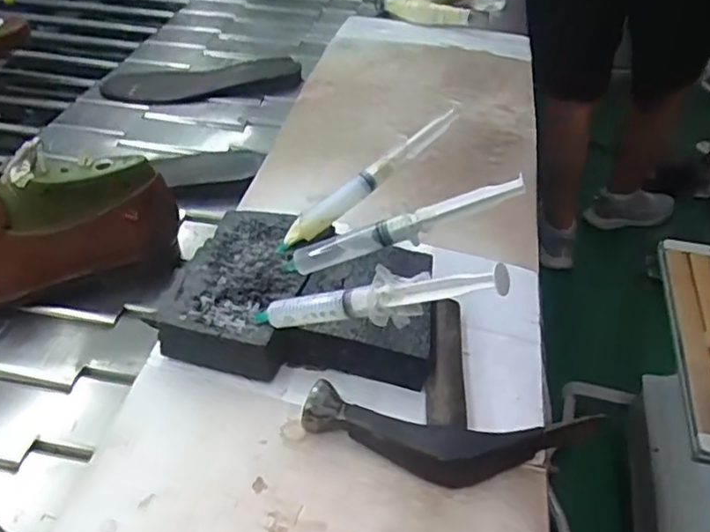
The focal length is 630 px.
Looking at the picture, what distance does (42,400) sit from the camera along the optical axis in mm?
446

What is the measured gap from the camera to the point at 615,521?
3.441 feet

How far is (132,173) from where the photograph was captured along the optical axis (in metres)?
0.496

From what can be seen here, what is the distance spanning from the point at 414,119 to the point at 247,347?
0.346m

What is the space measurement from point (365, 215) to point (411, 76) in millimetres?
252

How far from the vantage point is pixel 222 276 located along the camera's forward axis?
420 millimetres

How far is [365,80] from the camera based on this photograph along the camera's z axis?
705 mm

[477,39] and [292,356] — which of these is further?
[477,39]

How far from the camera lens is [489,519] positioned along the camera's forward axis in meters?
0.332

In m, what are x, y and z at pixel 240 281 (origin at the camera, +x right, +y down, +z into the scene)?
(-0.076, 0.010, 0.417)

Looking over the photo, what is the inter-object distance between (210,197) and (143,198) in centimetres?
12.8

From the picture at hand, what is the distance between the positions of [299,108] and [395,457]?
16.34 inches

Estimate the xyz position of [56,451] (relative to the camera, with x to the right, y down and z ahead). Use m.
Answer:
(-0.197, 0.123, 0.419)

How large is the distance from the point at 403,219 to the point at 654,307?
1410 millimetres

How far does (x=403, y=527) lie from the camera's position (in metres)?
0.328

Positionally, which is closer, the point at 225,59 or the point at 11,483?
the point at 11,483

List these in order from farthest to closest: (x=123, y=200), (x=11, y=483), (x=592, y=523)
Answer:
(x=592, y=523)
(x=123, y=200)
(x=11, y=483)

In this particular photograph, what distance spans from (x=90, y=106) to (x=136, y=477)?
57.3 centimetres

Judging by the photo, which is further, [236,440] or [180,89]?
[180,89]

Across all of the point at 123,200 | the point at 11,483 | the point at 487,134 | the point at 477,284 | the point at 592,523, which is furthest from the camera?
the point at 592,523

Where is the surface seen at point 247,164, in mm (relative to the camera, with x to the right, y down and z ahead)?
(-110, -104, 646)

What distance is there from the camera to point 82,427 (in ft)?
1.402

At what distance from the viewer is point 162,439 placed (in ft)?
1.180
